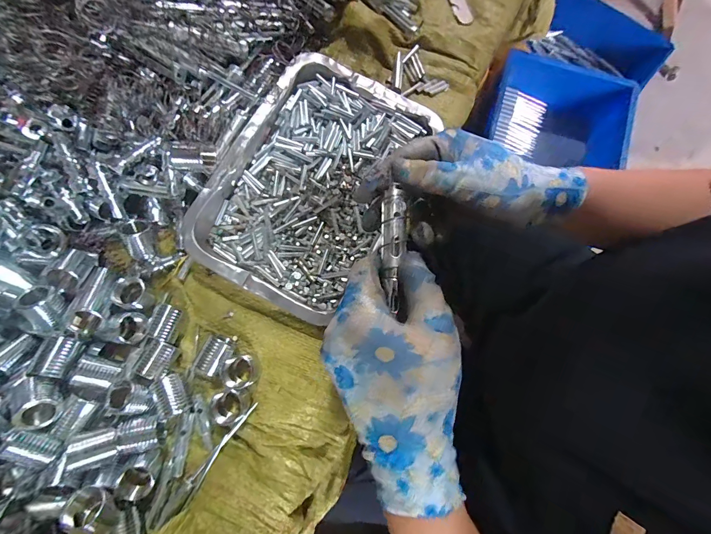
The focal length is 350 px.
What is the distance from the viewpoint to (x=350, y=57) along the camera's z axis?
0.410 meters

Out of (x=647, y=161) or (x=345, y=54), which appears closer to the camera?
(x=345, y=54)

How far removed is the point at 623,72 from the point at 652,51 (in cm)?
8.0

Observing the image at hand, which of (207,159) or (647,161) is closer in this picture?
(207,159)

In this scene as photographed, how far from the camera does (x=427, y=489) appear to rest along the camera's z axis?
189 mm

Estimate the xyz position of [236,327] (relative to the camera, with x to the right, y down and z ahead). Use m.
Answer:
(-0.117, 0.060, 0.341)

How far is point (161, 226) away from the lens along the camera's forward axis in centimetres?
36.7

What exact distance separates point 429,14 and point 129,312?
1.558ft

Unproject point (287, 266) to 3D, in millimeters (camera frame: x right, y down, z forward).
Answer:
(-68, 0, 345)

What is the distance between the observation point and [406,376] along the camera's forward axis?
0.628 feet

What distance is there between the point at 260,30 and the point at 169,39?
91 mm

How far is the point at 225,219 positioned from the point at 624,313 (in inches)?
13.80

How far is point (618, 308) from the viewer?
255 mm

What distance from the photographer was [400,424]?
19.2 cm

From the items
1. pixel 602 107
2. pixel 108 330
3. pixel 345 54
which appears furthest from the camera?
pixel 602 107

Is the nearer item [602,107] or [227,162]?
[227,162]

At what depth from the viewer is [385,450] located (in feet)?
0.641

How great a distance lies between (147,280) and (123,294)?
0.023m

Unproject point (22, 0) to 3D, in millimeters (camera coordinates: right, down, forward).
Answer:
(-326, -261, 340)

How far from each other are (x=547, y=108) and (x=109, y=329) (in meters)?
1.012

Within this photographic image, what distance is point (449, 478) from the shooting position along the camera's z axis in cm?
19.2

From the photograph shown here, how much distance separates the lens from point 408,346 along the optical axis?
7.70 inches

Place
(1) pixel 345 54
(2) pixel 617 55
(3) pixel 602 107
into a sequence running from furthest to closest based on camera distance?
1. (2) pixel 617 55
2. (3) pixel 602 107
3. (1) pixel 345 54
